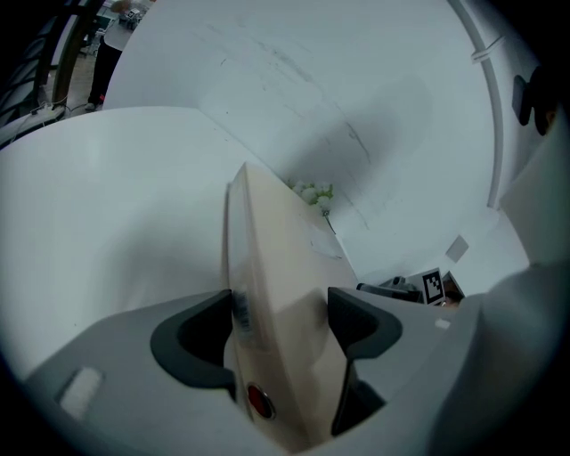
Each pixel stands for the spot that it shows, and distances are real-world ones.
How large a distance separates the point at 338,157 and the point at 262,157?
0.261 metres

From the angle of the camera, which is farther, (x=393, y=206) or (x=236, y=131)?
(x=393, y=206)

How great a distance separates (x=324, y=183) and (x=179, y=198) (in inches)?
18.00

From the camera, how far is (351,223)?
0.589 metres

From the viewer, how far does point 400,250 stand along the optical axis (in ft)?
2.395

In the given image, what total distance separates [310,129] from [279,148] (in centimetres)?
11.6

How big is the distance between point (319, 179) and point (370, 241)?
0.477m

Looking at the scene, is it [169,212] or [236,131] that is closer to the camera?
[169,212]

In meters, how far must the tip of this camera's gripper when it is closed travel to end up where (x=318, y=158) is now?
0.432

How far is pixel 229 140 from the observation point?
34.2cm

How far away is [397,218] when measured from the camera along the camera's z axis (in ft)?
1.864

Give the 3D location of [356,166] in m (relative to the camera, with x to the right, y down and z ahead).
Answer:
(0.265, -0.214, 0.428)

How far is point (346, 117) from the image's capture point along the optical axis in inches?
13.04

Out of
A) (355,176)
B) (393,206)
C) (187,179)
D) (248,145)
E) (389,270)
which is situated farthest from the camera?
(389,270)

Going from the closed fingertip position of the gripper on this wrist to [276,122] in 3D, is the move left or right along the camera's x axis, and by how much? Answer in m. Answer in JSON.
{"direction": "left", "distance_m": 0.028}

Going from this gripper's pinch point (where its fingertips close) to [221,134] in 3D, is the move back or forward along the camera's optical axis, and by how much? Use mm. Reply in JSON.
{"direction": "forward", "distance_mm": 212}

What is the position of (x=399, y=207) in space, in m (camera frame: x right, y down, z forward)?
(0.562, -0.084, 0.529)

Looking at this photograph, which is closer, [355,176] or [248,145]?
[248,145]

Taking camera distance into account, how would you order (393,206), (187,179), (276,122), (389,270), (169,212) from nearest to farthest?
(169,212) → (187,179) → (276,122) → (393,206) → (389,270)

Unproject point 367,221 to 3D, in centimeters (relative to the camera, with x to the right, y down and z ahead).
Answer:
(40.0, -1.9, 57.9)

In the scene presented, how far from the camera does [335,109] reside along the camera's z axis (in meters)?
0.320

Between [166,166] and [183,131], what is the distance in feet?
0.490

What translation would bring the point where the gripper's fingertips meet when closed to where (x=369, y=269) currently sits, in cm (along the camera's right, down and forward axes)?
(60.6, 26.2, 73.2)

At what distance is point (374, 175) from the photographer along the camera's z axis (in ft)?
1.458

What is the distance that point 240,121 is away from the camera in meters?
0.349

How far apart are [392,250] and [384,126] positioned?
2.415 feet

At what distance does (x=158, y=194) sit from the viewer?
0.103m
